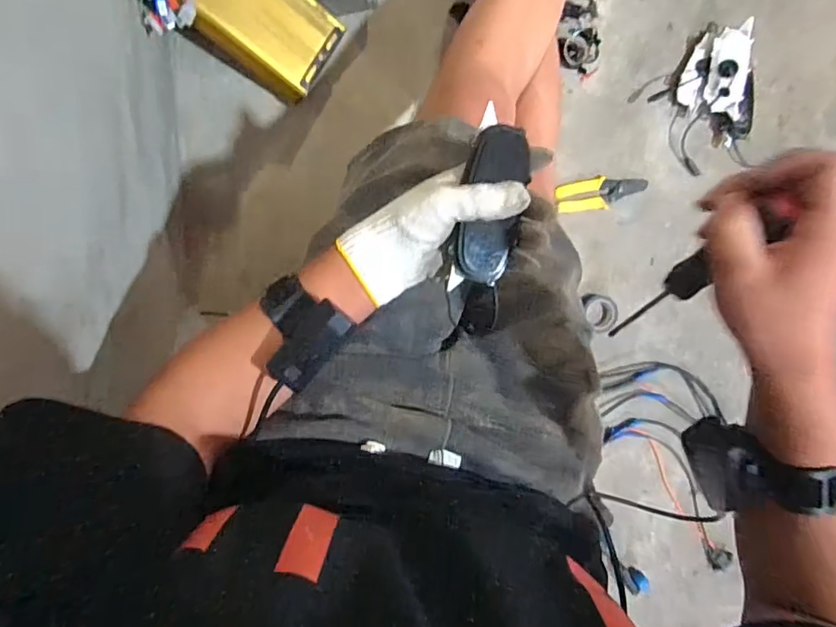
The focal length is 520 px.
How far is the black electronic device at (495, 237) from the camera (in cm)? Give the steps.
Edges: (509, 126), (469, 281)
Actual size parallel to the image plane ~ 13.3 cm
Size in the image = sqrt((509 - 469)**2 + (281 - 126)**2) = 160 px
Depth = focal length * actual size / size in the image = 520 * 13.3 / 160 = 43.2 cm
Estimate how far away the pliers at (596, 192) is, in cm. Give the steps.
Edges: (555, 197), (648, 184)
Actual size parallel to the image plane ~ 15.4 cm
Size in the image = sqrt((648 - 555)**2 + (197 - 184)**2) = 94 px
Depth = focal length * actual size / size in the image = 520 * 15.4 / 94 = 85.2 cm
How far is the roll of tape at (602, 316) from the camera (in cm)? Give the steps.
Edges: (600, 294), (600, 333)
Actual size parallel to the image plane ~ 6.6 cm
Size in the image = 333 - 294 = 39 px
Depth = focal length * actual size / size in the image = 520 * 6.6 / 39 = 88.0 cm
